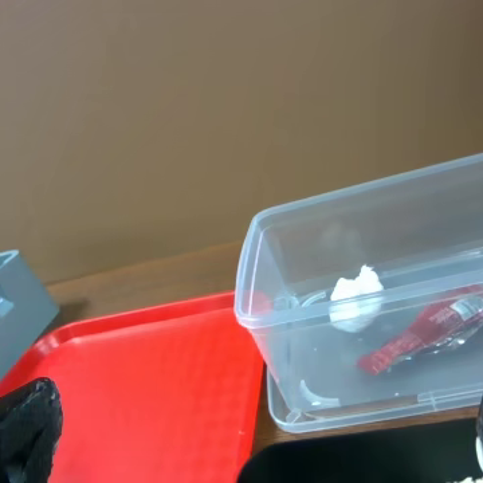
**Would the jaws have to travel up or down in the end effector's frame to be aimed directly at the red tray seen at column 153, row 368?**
down

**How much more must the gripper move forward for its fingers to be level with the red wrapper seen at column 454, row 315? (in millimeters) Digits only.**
216

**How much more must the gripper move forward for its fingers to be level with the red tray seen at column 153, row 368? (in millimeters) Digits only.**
264

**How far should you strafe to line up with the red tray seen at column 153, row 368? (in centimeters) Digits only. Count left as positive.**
11.6

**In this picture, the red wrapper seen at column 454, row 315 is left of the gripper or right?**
right

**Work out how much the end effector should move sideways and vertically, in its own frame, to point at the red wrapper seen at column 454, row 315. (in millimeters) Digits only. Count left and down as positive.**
(-144, 126)

